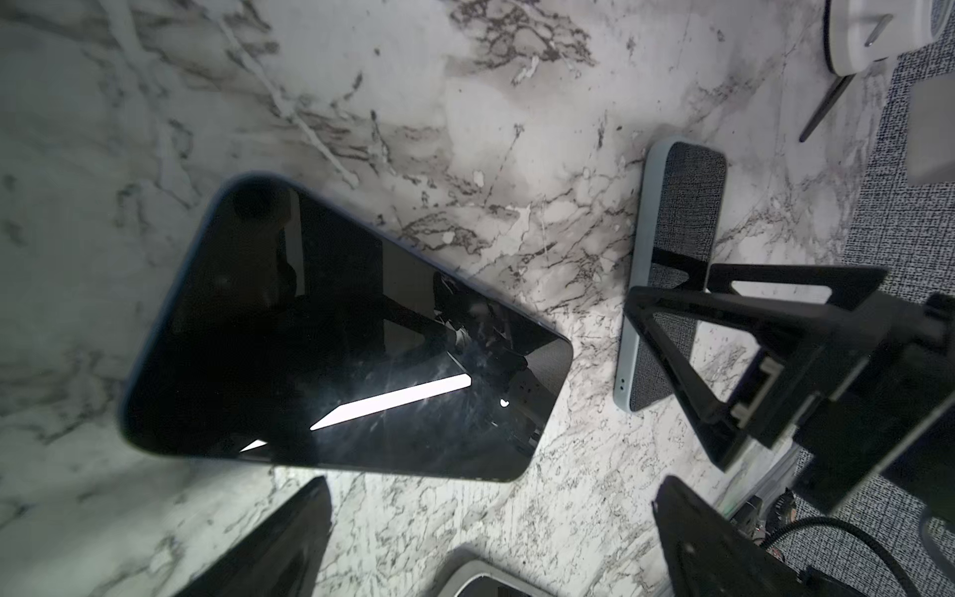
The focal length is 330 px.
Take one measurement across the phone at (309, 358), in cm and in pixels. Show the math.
Real size ≈ 14.5 cm
Opposite edges: (169, 292), (529, 462)
Size in pixels = sqrt((529 - 169)^2 + (462 - 292)^2) = 398 px
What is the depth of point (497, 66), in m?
0.120
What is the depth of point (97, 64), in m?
0.070
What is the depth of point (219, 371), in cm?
8.3
